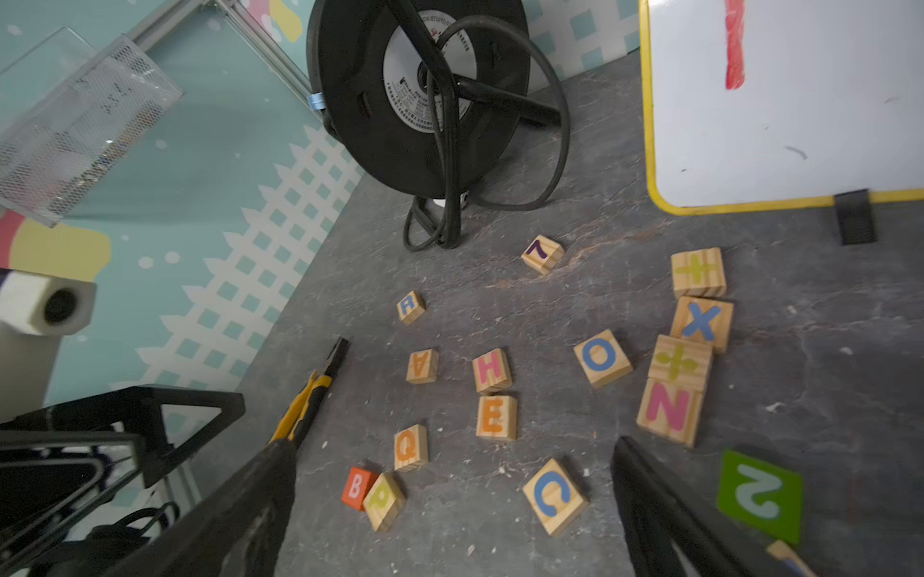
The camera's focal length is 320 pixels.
### For alignment with the block @ (550, 491), would you move the gripper left or right?
right

### Find the depth of the block @ (550, 491).
21.8 centimeters

